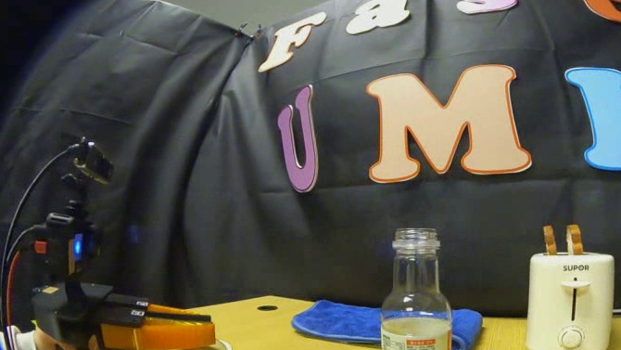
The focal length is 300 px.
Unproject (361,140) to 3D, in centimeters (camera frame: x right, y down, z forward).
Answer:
(12.8, -10.4, 77.9)

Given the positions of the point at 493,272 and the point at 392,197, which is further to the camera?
the point at 392,197

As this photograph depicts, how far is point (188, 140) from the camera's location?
1.272 meters

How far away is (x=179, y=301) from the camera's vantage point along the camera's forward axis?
108.2 centimetres

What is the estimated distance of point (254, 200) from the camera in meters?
1.003

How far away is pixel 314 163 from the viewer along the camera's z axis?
867 millimetres

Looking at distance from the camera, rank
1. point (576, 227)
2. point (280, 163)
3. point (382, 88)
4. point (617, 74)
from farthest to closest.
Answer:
point (280, 163), point (382, 88), point (617, 74), point (576, 227)

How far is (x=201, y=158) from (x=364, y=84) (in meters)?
0.821

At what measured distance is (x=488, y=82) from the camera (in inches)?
22.93

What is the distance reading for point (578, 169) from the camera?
0.407m

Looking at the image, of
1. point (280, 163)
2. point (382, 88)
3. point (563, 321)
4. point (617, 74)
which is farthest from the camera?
point (280, 163)

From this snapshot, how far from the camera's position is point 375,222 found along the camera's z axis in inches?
27.45

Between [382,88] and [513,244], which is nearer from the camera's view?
[513,244]

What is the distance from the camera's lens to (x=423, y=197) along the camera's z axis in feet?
2.060

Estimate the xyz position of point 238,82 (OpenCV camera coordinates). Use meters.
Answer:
(-0.365, -0.493, 1.309)

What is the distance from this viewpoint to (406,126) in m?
0.696

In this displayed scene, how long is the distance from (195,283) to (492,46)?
4.575ft

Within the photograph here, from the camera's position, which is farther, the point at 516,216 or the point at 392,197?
the point at 392,197

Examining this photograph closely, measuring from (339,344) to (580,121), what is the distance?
68.8 centimetres

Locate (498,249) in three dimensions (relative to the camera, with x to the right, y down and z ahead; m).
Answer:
(0.373, 0.161, 0.488)

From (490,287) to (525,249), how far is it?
119 millimetres

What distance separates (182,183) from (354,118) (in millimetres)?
833

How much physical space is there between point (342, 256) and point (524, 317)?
1.584ft
